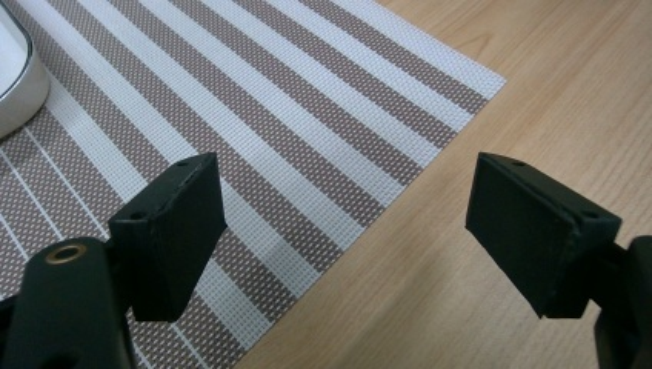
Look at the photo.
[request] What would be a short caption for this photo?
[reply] Gripper above a striped mat
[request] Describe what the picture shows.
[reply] Two black gripper fingers hang over a wooden surface partly covered by a brown and white striped woven mat, with the edge of a pale, rounded object at the upper left.
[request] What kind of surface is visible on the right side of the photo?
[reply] It is a light brown surface with a wood grain.
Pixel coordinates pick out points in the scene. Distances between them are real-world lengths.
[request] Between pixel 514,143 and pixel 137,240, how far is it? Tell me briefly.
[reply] Around 5.4 inches, point to point.
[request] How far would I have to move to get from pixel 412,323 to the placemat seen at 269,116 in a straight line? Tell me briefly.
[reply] Somewhere around 3.9 inches.
